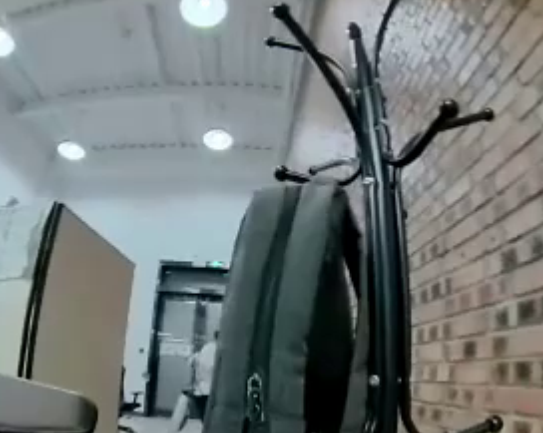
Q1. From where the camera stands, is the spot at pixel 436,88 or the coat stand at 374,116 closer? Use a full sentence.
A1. In this photo, of the spot at pixel 436,88 and the coat stand at 374,116, the one closer to the camera is the coat stand at 374,116.

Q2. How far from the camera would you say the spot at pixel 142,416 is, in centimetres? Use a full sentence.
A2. Along the camera's viewing axis, the spot at pixel 142,416 is 375.6 centimetres out.

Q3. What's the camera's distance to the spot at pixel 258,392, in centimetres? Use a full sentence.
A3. The spot at pixel 258,392 has a depth from the camera of 18.4 centimetres.

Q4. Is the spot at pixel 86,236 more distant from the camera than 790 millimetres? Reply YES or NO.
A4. YES.

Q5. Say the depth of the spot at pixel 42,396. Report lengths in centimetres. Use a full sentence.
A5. In this image, the depth of the spot at pixel 42,396 is roughly 12.5 centimetres.

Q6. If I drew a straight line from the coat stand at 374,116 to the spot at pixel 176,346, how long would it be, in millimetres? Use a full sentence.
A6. The segment joining the coat stand at 374,116 and the spot at pixel 176,346 has a length of 4980 millimetres.

